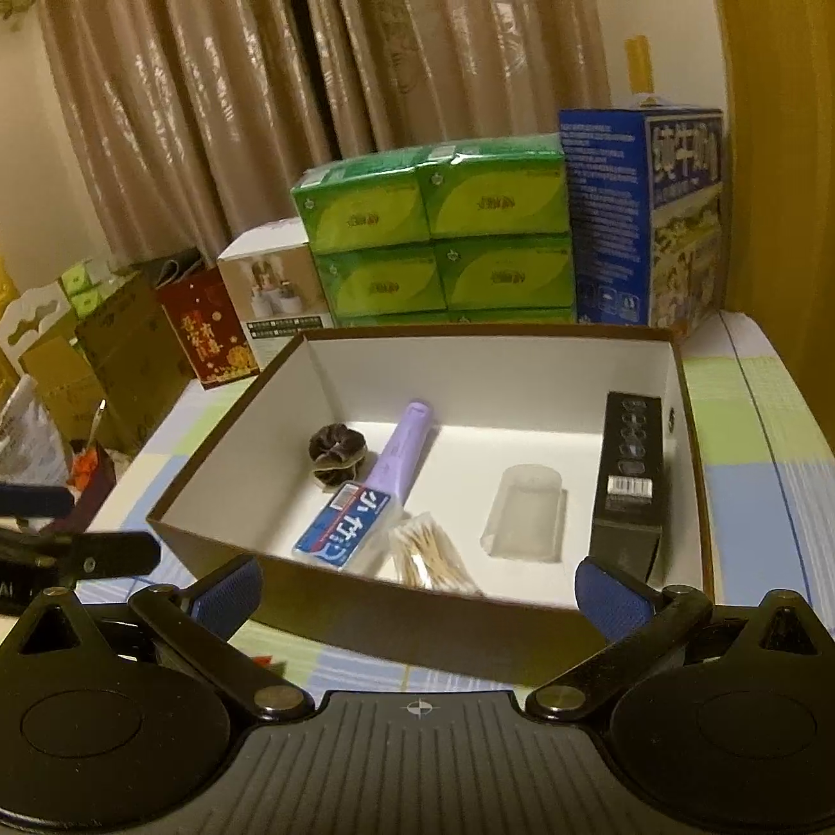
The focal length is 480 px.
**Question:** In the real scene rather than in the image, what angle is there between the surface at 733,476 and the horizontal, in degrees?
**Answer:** about 0 degrees

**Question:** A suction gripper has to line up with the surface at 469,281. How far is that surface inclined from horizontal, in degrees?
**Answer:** about 89 degrees

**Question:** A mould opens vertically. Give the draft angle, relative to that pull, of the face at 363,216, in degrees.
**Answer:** about 3 degrees

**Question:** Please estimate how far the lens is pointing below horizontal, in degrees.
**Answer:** about 39 degrees

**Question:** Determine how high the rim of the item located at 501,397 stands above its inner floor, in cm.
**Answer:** about 11 cm

